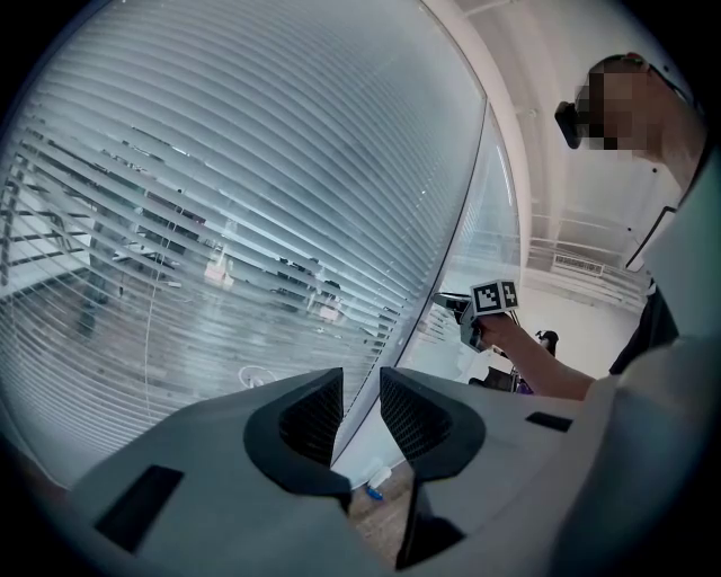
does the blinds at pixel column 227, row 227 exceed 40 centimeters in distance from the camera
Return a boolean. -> False
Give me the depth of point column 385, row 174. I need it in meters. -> 0.294
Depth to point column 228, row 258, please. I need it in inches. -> 7.6
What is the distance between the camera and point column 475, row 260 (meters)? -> 0.646
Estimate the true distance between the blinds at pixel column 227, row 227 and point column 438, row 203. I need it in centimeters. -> 47.0
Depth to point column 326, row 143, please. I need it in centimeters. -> 21.8
